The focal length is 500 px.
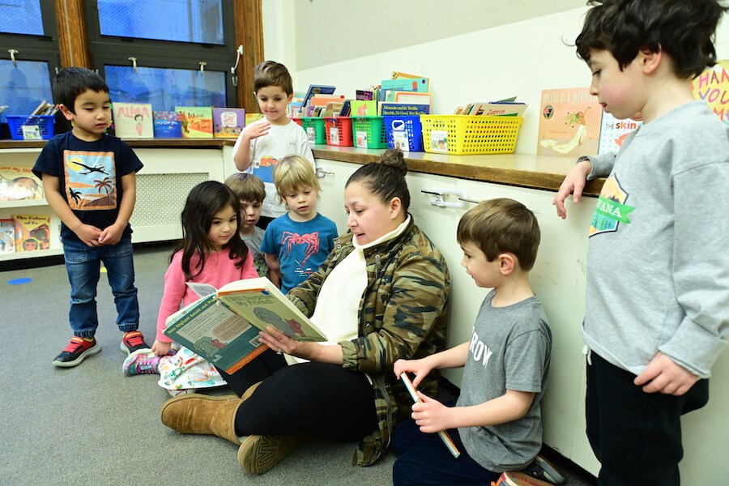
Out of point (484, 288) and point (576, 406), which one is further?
point (484, 288)

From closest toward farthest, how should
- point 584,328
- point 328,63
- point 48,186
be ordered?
point 584,328 → point 48,186 → point 328,63

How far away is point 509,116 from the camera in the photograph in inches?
70.4

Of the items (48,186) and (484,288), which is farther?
(48,186)

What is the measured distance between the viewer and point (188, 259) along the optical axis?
65.1 inches

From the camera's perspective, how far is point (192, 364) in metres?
1.64

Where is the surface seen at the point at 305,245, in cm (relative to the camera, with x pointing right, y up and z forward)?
(-22, -1, 185)

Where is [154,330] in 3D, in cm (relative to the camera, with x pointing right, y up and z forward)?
(-93, -39, 221)

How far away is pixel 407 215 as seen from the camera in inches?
57.2

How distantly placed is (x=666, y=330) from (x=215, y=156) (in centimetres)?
322

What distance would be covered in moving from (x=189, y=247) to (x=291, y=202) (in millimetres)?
397

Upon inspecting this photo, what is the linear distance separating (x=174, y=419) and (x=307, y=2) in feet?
9.57

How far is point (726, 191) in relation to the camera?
0.67 metres

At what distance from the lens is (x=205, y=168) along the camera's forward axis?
3494 millimetres

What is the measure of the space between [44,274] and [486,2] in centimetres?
285

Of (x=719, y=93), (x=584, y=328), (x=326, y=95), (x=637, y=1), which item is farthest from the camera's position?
(x=326, y=95)

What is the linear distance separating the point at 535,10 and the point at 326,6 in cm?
178

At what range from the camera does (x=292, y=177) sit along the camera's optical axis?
1.79 meters

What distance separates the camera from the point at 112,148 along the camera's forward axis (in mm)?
1892

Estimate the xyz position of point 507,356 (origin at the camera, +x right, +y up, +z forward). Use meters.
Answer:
(0.30, -0.24, 1.06)

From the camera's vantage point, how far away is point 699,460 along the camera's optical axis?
954mm

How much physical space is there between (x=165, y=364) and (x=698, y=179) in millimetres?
1580

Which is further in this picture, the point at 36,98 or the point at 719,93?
the point at 36,98
